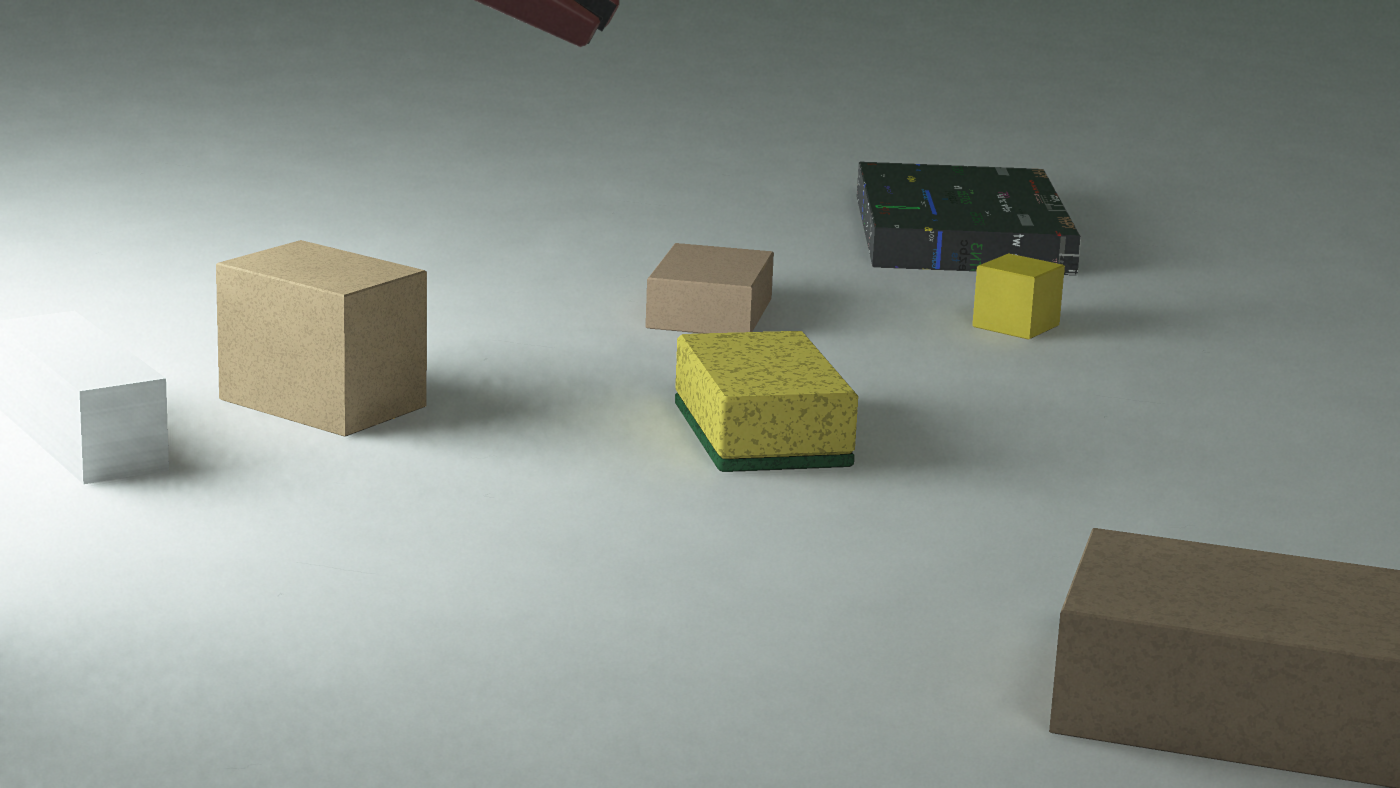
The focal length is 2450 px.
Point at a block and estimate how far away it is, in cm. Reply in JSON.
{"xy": [1018, 296], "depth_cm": 131.0}
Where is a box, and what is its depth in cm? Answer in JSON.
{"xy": [709, 289], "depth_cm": 129.1}
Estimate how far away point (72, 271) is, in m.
1.364
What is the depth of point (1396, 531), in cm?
106.5
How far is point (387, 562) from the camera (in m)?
0.987
